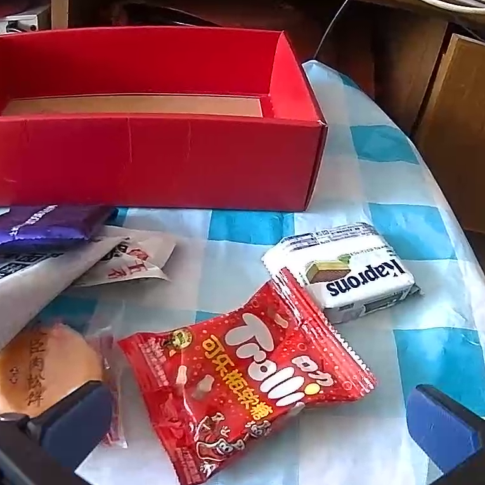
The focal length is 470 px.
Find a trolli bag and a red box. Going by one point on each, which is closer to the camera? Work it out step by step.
Trolli bag: at (248, 377), depth ≈ 21.5 cm
Red box: at (115, 155), depth ≈ 27.1 cm
Compare the depths: 21.5 < 27.1
Closer: trolli bag
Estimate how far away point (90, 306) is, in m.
0.245
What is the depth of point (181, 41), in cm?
38.6
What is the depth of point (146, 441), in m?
0.198
